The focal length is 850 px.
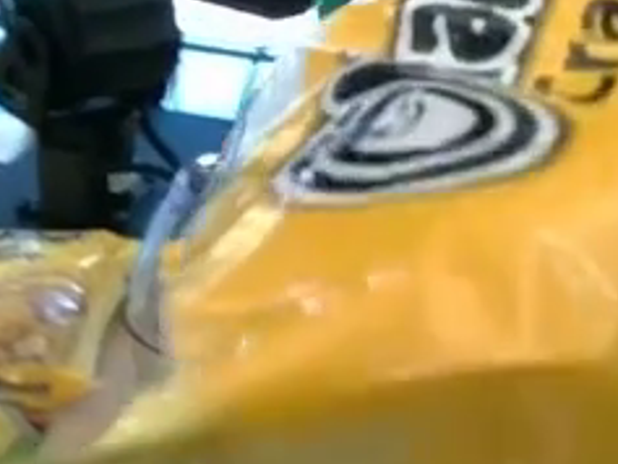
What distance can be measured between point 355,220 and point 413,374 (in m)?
0.012

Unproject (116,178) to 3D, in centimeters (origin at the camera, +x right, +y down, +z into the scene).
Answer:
(-11.1, -3.0, 53.2)

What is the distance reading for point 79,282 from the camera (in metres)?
0.455

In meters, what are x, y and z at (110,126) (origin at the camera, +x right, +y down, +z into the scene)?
(-0.109, -0.059, 0.512)

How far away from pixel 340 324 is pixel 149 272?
447mm

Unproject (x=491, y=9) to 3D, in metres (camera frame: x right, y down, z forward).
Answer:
(0.015, -0.018, 0.067)

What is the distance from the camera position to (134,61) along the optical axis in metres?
0.495

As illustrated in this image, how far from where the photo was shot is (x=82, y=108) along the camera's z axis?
496 mm

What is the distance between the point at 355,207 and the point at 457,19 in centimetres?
2.0

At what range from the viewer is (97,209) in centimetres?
52.9

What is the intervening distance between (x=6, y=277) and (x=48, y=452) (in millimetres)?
94

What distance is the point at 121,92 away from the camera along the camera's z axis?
500 millimetres

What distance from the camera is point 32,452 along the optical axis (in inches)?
14.60

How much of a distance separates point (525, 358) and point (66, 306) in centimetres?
41.3

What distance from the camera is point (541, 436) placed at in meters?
0.051

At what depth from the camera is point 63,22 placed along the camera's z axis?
0.474m

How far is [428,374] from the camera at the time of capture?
0.162ft
